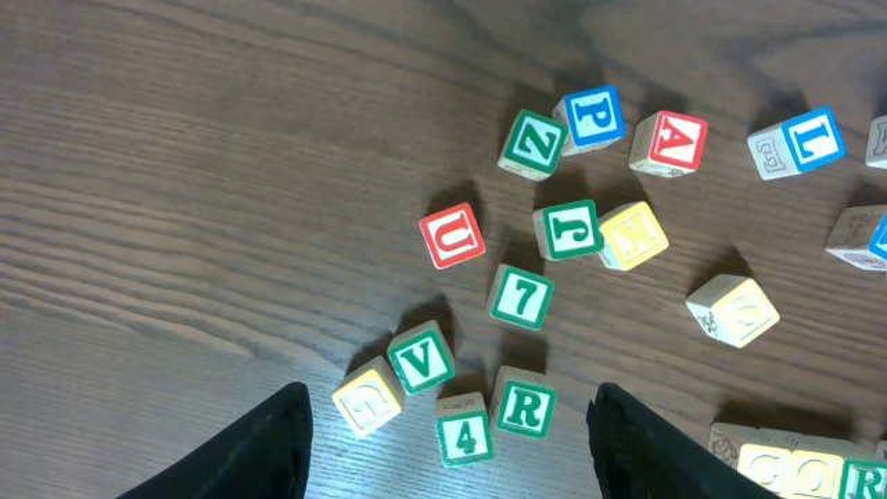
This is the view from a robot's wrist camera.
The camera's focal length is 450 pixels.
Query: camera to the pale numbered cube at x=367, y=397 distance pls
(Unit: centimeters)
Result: Looks like 25.5 centimeters.
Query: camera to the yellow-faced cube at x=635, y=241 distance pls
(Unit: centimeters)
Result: Looks like 25.4 centimeters.
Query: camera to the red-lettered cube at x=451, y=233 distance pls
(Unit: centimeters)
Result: Looks like 25.4 centimeters.
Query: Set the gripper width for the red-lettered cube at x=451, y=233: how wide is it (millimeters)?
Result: Somewhere near 30 millimeters.
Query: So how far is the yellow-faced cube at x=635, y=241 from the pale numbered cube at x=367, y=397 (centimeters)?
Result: About 17.5 centimeters, straight-line.
